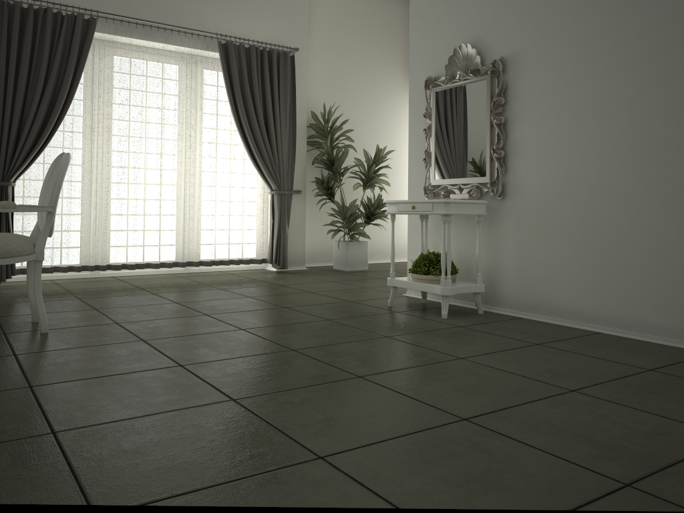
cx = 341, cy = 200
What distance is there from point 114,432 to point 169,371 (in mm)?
726

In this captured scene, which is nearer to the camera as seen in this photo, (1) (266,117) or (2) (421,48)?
(2) (421,48)

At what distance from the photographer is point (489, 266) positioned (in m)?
4.33

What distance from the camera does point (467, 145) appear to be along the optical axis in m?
4.45

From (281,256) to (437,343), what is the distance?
3.69 metres

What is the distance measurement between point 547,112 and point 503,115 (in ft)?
1.24

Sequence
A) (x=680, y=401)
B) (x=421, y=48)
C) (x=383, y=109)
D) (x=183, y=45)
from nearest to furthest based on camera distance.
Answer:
(x=680, y=401) → (x=421, y=48) → (x=183, y=45) → (x=383, y=109)

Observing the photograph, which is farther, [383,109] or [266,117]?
[383,109]

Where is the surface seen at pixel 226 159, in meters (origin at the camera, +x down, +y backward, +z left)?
(-0.47, -6.69, 1.31)

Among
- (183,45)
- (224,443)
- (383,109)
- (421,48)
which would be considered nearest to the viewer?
(224,443)

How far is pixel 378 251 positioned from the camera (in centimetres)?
832

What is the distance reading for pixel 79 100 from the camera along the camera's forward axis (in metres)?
5.82

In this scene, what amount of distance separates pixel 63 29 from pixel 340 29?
3.63 m

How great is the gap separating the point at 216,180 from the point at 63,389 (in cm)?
445

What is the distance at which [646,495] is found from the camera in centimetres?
150

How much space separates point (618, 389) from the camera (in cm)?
240

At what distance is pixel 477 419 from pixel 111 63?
17.3 feet

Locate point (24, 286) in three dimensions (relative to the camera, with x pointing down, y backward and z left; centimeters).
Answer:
(78, -537, 289)

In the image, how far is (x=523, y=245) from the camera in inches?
161

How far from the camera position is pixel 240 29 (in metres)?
6.84

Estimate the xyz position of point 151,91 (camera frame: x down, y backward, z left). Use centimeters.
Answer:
(-115, -624, 201)

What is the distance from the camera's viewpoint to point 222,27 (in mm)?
6719

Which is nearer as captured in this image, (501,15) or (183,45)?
(501,15)
